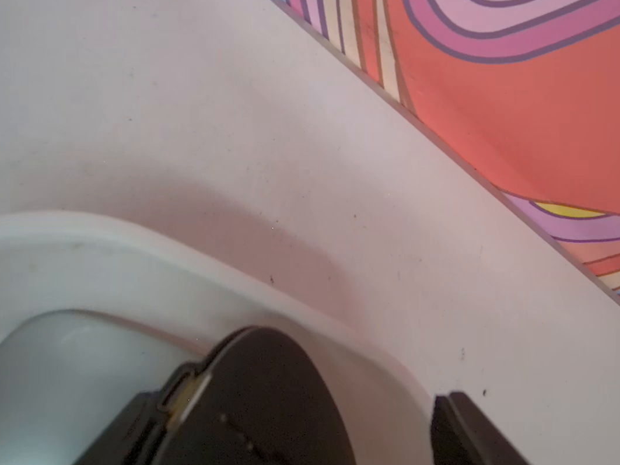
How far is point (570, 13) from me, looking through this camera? Depth: 0.239 meters.
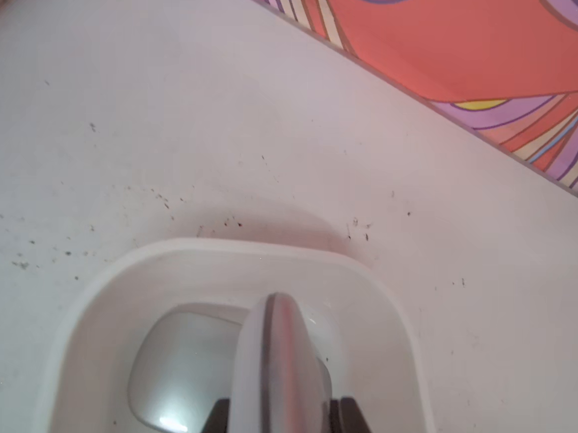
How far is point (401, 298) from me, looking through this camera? Depth: 0.259 meters.
